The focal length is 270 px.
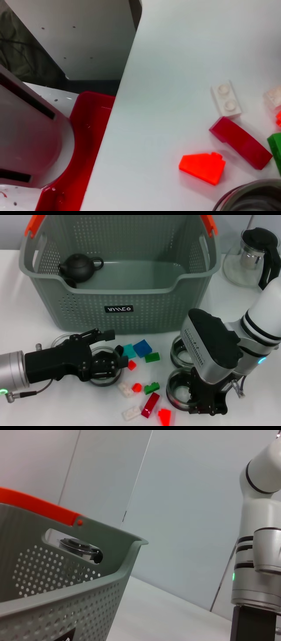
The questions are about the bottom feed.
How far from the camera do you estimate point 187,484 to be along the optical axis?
863 mm

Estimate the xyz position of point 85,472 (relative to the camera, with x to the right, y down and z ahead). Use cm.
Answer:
(-12.8, -15.9, 66.2)

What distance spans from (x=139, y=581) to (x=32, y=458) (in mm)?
514

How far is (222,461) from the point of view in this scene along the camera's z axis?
827 mm

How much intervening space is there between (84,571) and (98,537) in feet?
0.19

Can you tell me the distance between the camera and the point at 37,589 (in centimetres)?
42.8

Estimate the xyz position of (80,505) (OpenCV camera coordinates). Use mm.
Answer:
(-145, -81, 681)

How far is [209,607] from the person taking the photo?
2.684ft

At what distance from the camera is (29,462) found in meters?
0.50

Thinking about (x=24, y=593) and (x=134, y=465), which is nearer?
(x=24, y=593)

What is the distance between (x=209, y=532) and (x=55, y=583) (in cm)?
54.6

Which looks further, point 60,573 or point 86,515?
point 86,515

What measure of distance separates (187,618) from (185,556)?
0.730 feet

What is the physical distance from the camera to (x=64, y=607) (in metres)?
0.20

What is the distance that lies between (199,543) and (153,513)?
18.0 centimetres

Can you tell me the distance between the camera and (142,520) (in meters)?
0.91

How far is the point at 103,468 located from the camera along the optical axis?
2.386 feet

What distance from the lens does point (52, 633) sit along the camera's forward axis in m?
0.21

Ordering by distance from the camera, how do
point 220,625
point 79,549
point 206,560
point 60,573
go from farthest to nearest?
point 206,560, point 220,625, point 79,549, point 60,573

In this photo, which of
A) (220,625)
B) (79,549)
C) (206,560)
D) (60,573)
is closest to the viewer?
(60,573)

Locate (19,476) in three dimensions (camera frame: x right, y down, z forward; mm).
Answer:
(-214, -110, 489)

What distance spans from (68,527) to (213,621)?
0.50 m
